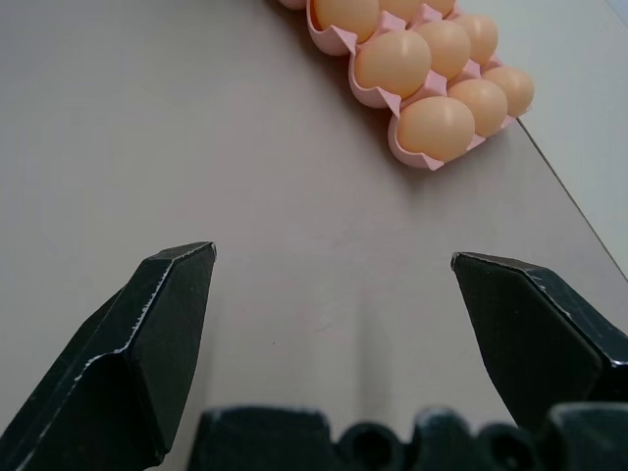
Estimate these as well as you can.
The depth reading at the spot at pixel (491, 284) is 9 cm.
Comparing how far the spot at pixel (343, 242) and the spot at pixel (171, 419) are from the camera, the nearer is the spot at pixel (171, 419).
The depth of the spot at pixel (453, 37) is 24 cm.
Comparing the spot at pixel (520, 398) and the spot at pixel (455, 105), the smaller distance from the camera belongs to the spot at pixel (520, 398).
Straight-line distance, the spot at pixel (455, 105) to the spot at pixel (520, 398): 18 cm.
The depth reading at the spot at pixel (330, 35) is 23 cm.
